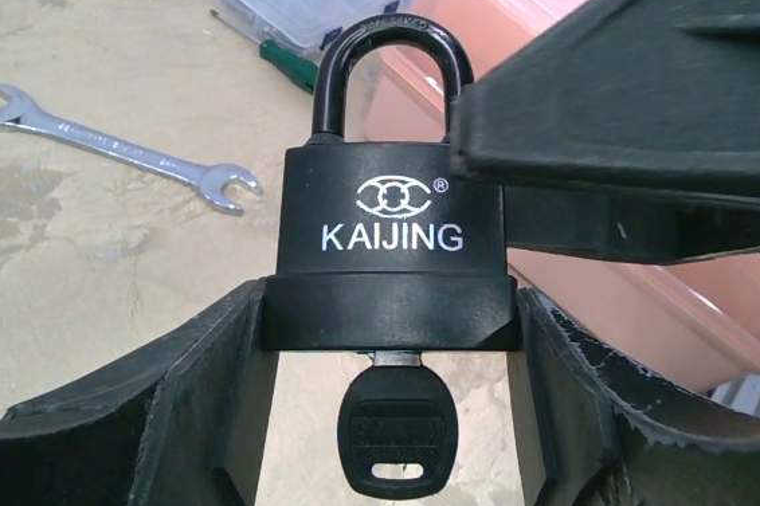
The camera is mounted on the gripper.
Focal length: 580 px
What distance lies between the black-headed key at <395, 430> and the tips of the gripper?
It's 1.4 in.
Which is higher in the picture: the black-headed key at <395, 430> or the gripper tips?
In the picture, the gripper tips appear higher than the black-headed key at <395, 430>.
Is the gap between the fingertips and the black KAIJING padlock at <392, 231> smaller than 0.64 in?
No
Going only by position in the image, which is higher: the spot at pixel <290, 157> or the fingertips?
In the image, the spot at pixel <290, 157> appears higher than the fingertips.
